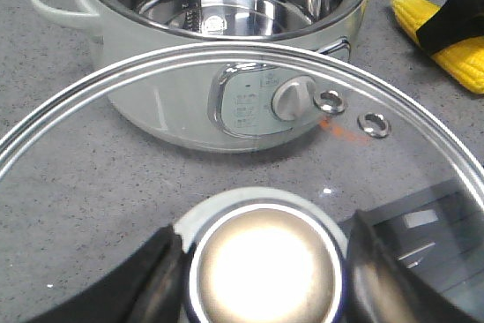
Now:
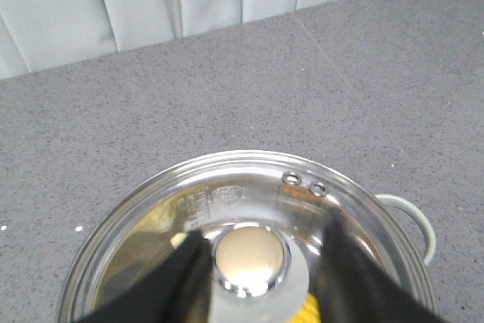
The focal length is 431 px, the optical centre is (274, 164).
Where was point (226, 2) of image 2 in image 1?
out of view
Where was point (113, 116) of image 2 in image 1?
out of view
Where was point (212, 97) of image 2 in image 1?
out of view
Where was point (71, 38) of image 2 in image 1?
out of view
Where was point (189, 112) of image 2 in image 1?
out of view
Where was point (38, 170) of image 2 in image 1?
out of view
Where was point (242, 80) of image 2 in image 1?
out of view
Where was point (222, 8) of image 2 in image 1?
out of view
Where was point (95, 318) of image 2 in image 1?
on the gripper
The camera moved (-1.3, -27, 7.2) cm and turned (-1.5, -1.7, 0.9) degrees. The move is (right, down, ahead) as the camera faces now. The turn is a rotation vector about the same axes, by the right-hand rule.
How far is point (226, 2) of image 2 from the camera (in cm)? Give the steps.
Match in image 1: out of view, so can't triangulate
Depth ≈ 64.3 cm
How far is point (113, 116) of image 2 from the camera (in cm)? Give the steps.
Match in image 1: out of view, so can't triangulate
Depth ≈ 54.7 cm
